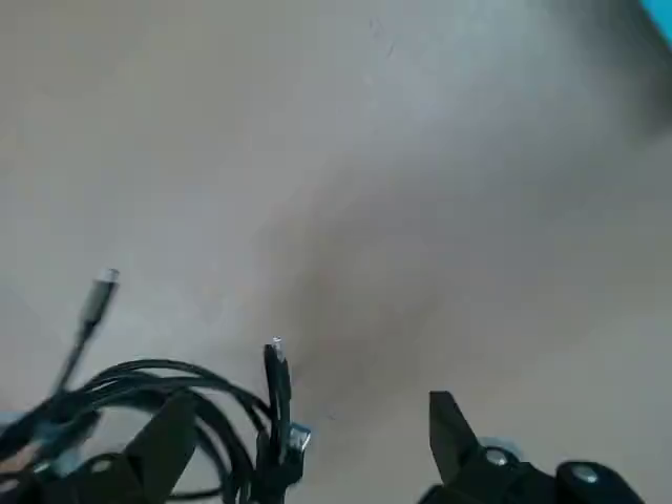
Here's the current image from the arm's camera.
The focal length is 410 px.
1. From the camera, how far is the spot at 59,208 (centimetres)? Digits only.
39.0
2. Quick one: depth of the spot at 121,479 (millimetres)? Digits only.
91
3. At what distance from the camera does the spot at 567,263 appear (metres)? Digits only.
0.346
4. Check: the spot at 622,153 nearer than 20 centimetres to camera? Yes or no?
No
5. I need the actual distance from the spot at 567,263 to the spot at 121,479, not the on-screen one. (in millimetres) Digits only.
356
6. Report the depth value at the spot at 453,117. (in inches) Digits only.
13.3
